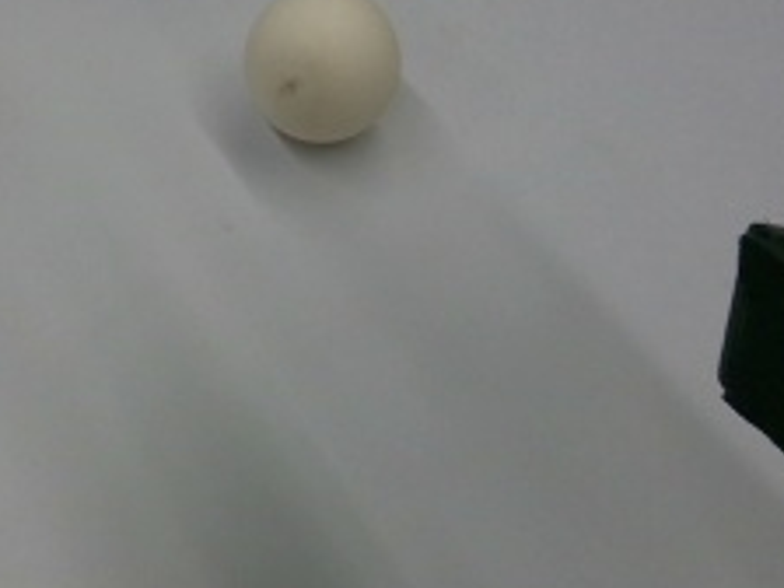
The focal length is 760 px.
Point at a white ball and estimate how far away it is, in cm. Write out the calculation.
Position in the image: (323, 47)
Endpoints: (246, 64), (397, 64)
Span in pixels = 397 - 246 = 151 px
Actual span ~ 3.6 cm
Depth = focal length * actual span / span in pixels = 760 * 3.6 / 151 = 18.1 cm
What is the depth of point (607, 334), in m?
0.179
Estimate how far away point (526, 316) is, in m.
0.180
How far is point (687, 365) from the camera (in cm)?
17.5
